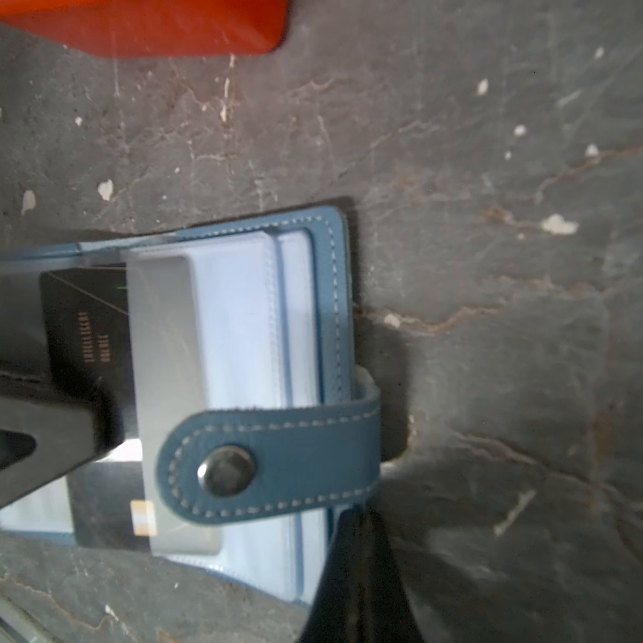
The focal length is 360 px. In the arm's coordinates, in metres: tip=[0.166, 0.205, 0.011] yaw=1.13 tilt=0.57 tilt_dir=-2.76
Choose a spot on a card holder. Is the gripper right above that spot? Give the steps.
Card holder: at (333, 306)
Spot straight below the gripper: (364, 519)
Offset right in the image ≈ -0.005 m
Offset up in the image ≈ 0.054 m
Image right, in the arm's axes = (cos(yaw), sin(yaw)) = (cos(1.13), sin(1.13)) = (0.427, 0.904)
Image up, in the arm's axes = (-sin(yaw), cos(yaw)) = (-0.904, 0.427)
Move = offset right × image right + offset up × image up = -0.005 × (0.427, 0.904) + 0.054 × (-0.904, 0.427) = (-0.051, 0.019) m
New position = tip + move = (0.166, 0.205) + (-0.051, 0.019) = (0.115, 0.224) m
Distance to move = √((-0.051)² + 0.019²) = 0.054 m
Lined up (within 0.02 m)? 0.054 ≥ 0.02, so no
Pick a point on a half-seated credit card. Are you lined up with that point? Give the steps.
Half-seated credit card: at (87, 333)
Spot straight below the gripper: (364, 519)
Offset right in the image ≈ -0.085 m
Offset up in the image ≈ 0.045 m
Image right, in the arm's axes = (cos(yaw), sin(yaw)) = (cos(1.13), sin(1.13)) = (0.427, 0.904)
Image up, in the arm's axes = (-sin(yaw), cos(yaw)) = (-0.904, 0.427)
Move = offset right × image right + offset up × image up = -0.085 × (0.427, 0.904) + 0.045 × (-0.904, 0.427) = (-0.077, -0.058) m
New position = tip + move = (0.166, 0.205) + (-0.077, -0.058) = (0.089, 0.147) m
Distance to move = √((-0.077)² + (-0.058)²) = 0.096 m
Lined up (within 0.02 m)? 0.096 ≥ 0.02, so no
